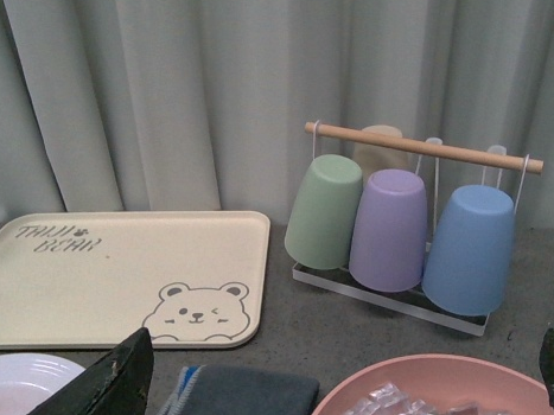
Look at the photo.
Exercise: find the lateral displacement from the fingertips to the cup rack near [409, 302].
Right 11.3 cm

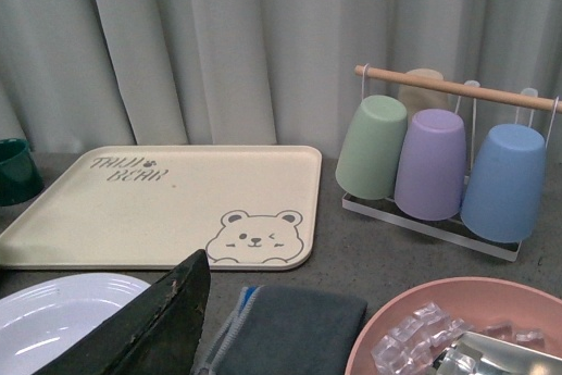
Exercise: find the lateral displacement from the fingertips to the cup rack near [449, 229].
Right 11.9 cm

